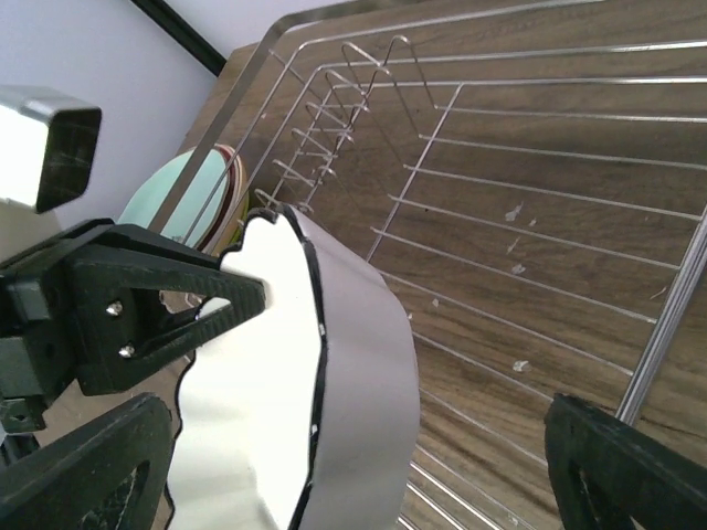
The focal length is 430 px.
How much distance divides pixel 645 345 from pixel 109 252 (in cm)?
27.6

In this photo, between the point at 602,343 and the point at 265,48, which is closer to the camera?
the point at 602,343

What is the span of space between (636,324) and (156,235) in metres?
0.266

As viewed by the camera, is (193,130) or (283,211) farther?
(193,130)

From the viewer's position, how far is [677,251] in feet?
0.801

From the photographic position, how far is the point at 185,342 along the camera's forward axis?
0.200 m

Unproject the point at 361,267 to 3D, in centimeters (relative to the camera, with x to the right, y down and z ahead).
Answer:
(0.4, 0.1, 14.8)

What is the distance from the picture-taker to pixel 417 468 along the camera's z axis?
0.915 ft

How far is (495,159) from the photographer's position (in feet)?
1.132

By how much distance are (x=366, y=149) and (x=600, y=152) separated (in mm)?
220

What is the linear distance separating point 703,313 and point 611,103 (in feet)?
0.533

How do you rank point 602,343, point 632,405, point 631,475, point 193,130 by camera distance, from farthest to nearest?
1. point 193,130
2. point 602,343
3. point 632,405
4. point 631,475

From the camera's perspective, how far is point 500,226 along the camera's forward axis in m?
0.317

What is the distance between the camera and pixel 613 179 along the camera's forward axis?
0.283 meters

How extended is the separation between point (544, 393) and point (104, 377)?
235 millimetres

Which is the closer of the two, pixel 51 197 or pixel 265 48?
pixel 51 197

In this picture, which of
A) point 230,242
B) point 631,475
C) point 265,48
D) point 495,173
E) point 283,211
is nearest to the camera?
point 631,475

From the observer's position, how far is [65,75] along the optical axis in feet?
2.153

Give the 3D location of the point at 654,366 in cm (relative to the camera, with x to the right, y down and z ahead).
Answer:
(16.2, 5.4, 22.9)

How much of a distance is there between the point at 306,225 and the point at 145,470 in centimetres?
7.9

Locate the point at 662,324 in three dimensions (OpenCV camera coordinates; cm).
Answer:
(16.9, 3.2, 23.2)

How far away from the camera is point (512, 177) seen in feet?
1.080

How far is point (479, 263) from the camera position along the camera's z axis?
315 mm
